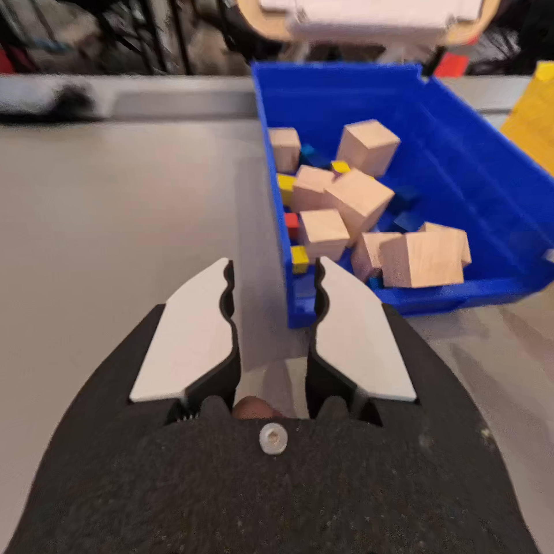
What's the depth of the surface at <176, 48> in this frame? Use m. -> It's about 1.989 m away.
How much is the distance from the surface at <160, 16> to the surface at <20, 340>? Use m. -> Best guess: 2.755 m.
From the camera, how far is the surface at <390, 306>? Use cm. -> Somewhere near 9.0 cm.
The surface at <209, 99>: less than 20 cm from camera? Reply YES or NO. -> NO
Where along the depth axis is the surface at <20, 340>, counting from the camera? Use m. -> Depth: 0.196 m.
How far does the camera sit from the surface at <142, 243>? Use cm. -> Roughly 25.5 cm from the viewpoint.
